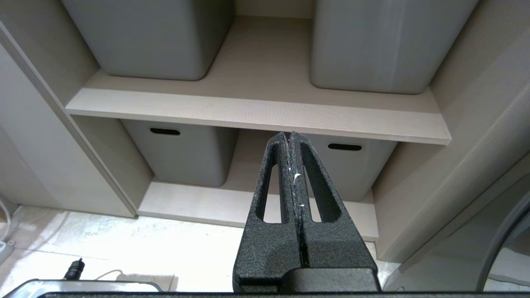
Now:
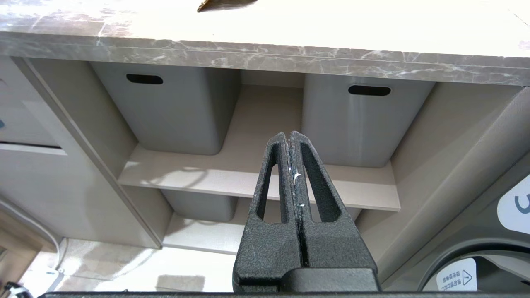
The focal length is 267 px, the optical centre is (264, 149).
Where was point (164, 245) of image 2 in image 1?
[140, 213]
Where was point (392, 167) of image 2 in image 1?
[433, 92]
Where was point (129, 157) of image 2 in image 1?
[85, 83]
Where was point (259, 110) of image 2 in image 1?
[257, 39]
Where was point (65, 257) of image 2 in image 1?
[18, 227]
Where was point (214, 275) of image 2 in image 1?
[201, 249]
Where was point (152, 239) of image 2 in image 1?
[125, 207]
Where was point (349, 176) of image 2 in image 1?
[376, 104]
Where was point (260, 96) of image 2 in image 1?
[258, 26]
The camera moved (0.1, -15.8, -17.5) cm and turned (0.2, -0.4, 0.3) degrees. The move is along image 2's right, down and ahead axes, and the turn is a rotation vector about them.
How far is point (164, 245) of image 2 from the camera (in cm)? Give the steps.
Same point in image 1: (140, 213)
Lens distortion: small
With the camera's turn undone = (140, 213) rotated by (-0.2, 0.4, -0.3) degrees = (142, 214)
Disparity in y = 214 − 245 = -31 px
Pixels from centre = 214 − 149 = 65 px
Depth = (focal length × move down − pixels from centre × move ahead) / disparity = (267 × (-15.8) − 65 × (-17.5)) / (-31) = (-4218.6 − (-1137.5)) / (-31) = -3081.1 / (-31) = 99.4 cm
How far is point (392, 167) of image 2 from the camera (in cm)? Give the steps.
Same point in image 1: (433, 92)
Lens distortion: small
With the camera's turn undone = (433, 92) rotated by (-0.2, 0.4, -0.3) degrees = (435, 92)
Disparity in y = 92 − 167 = -75 px
Pixels from centre = 92 − 149 = -57 px
Depth = (focal length × move down − pixels from centre × move ahead) / disparity = (267 × (-15.8) − (-57) × (-17.5)) / (-75) = (-4218.6 − 997.5) / (-75) = -5216.1 / (-75) = 69.5 cm
